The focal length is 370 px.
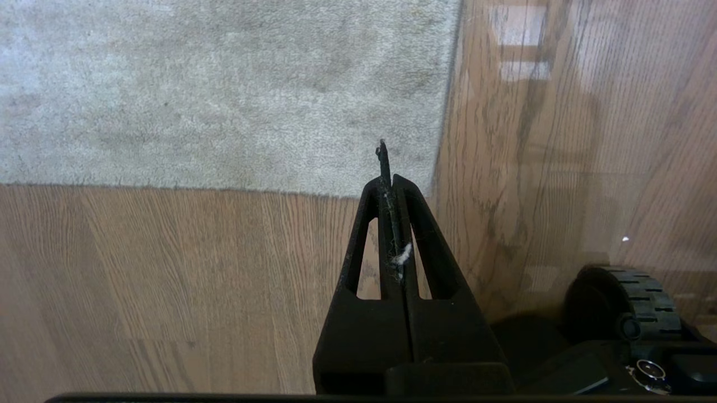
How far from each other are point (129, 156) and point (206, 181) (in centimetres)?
10.3

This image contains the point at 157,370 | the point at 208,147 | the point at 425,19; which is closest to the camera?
the point at 425,19

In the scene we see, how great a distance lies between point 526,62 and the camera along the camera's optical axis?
415mm

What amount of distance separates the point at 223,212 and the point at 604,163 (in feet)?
1.67

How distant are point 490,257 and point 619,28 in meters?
0.32

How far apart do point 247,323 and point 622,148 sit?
1.940 feet

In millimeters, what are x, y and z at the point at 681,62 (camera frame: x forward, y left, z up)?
(410, -368, 172)

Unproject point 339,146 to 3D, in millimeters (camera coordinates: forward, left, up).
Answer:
(443, 23, 80)

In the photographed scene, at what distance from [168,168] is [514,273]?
50.4 cm

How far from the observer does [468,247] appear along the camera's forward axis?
51.9cm

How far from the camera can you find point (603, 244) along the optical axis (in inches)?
20.12

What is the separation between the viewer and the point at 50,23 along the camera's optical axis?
0.40 metres

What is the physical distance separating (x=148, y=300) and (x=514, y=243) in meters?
0.57

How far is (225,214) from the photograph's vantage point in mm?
507

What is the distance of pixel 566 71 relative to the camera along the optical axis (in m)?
0.42

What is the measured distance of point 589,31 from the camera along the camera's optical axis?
0.40 metres

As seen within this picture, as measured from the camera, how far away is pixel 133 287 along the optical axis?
1.869ft

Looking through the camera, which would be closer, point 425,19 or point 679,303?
point 425,19

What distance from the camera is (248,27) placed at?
15.64 inches

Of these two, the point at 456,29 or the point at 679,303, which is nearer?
the point at 456,29

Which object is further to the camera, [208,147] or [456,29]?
[208,147]

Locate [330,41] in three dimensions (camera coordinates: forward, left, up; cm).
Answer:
(40.0, 3.1, 19.0)

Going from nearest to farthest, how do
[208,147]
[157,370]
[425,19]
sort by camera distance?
1. [425,19]
2. [208,147]
3. [157,370]
